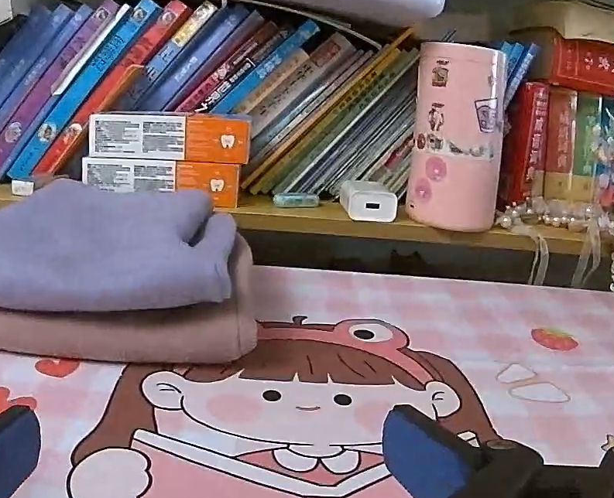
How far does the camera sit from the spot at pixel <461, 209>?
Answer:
~49.7 cm.
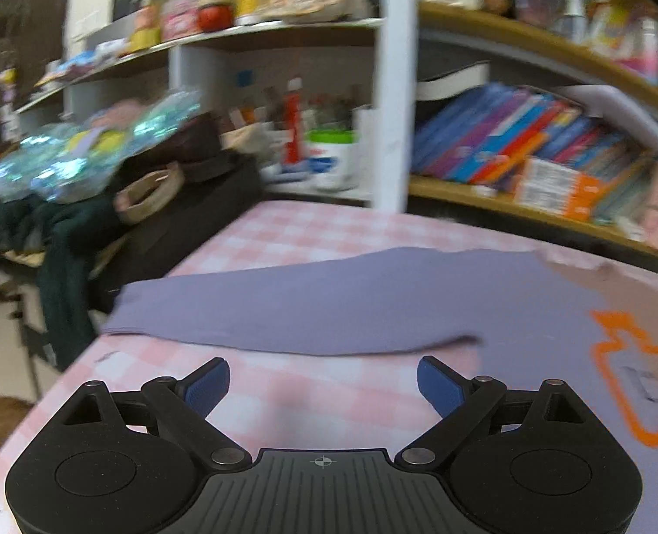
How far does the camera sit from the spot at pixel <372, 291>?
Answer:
~27.3 cm.
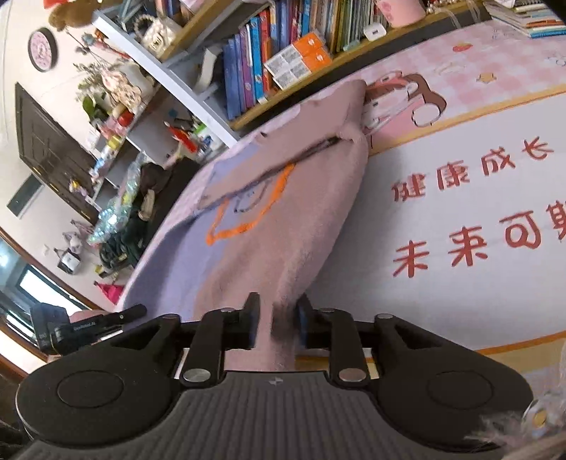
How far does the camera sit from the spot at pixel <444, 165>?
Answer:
~16.6 cm.
